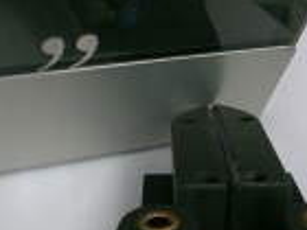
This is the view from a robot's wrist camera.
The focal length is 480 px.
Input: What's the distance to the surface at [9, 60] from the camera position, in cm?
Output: 10.7 centimetres
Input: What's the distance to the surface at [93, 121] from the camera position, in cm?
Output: 12.3 centimetres
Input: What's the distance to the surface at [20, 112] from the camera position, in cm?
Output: 12.2 centimetres
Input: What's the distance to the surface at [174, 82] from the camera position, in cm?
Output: 11.4 centimetres
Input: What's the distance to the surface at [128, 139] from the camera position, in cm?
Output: 13.4 centimetres
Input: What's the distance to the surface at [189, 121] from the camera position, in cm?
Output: 10.7 centimetres
